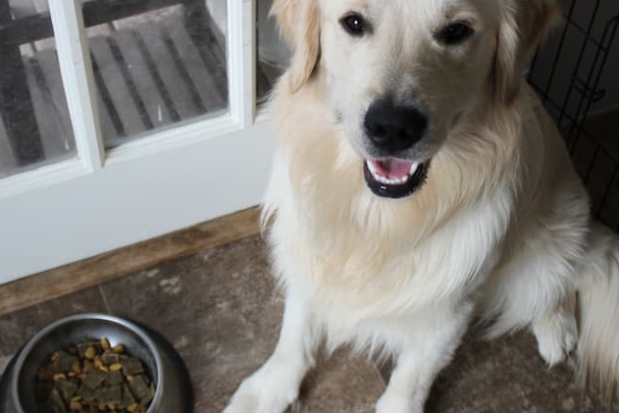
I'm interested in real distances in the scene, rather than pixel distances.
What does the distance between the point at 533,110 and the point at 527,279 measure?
37 cm

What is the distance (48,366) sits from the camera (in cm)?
187

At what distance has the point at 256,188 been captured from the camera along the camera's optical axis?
7.08 feet

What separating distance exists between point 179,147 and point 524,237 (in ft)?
2.25

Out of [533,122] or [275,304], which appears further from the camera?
[275,304]

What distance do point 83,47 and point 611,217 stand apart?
1241 millimetres

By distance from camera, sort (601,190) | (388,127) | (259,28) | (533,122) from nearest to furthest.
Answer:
(388,127) → (533,122) → (259,28) → (601,190)

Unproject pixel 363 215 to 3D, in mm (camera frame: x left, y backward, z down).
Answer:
(-85, -1564, 14)

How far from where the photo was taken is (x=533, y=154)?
1.58 m

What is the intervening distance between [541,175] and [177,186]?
0.75 m

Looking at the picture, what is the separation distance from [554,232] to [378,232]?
1.28 feet

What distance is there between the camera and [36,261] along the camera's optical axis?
80.2 inches

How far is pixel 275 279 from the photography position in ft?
6.90

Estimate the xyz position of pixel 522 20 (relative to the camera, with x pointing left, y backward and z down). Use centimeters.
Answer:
(-29, -138, -26)

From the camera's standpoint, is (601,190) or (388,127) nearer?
(388,127)

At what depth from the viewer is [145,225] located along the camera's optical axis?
2092mm

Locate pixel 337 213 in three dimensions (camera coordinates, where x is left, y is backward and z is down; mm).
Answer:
(-45, -1567, 11)

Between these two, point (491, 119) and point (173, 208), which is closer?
point (491, 119)

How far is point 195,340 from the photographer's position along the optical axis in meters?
2.00

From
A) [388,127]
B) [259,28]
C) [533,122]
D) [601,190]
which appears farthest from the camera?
[601,190]

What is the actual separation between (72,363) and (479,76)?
974 mm

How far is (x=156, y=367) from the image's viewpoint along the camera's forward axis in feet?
6.01

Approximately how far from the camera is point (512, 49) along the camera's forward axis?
1.37 metres
